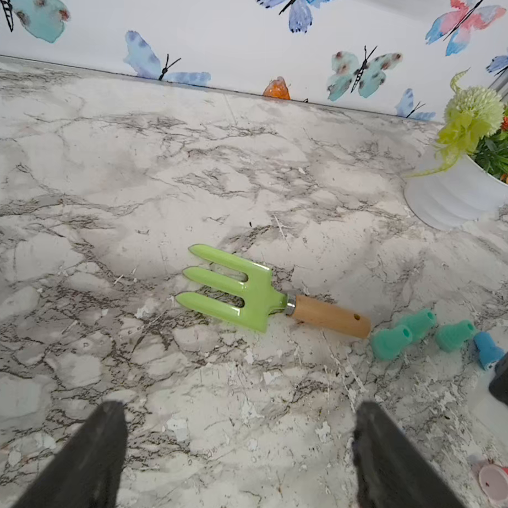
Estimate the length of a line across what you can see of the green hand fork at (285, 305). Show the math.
Physical size ≈ 18.8 cm
Endpoints: (183, 272), (369, 332)
Size in the image = √((369 − 183)² + (332 − 272)²) = 195 px
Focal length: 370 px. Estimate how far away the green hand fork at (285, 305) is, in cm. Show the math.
Distance from the camera = focal length × physical size / size in the image = 370 × 18.8 / 195 = 35.7 cm
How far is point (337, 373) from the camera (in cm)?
35.1
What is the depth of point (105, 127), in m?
0.43
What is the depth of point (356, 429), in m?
0.08
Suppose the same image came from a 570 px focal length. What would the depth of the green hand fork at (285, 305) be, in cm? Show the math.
Distance from the camera = focal length × physical size / size in the image = 570 × 18.8 / 195 = 55.0 cm
